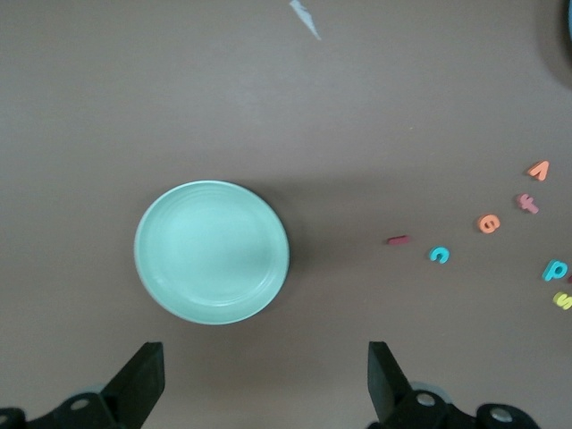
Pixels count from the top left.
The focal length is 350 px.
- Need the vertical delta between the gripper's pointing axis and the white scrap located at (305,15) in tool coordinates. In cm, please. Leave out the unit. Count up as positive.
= 28.0
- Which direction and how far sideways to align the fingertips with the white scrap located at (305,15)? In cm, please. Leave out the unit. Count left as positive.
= -2.9
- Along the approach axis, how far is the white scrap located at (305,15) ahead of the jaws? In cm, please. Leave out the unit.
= 27.0
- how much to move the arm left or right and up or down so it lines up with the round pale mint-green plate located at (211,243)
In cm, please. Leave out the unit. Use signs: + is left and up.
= (9.4, 0.2)
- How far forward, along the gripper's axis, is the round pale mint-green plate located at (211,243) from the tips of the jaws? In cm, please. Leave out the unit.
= 30.3
